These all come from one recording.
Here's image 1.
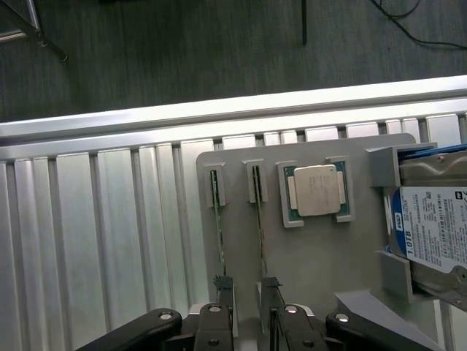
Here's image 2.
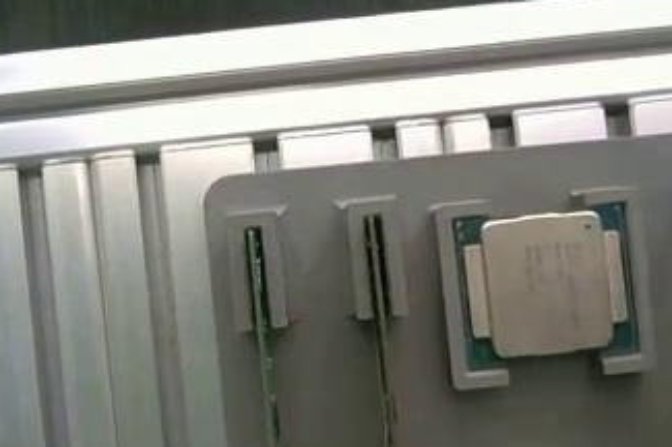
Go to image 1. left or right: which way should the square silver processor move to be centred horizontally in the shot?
left

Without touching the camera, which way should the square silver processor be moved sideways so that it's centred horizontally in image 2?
left

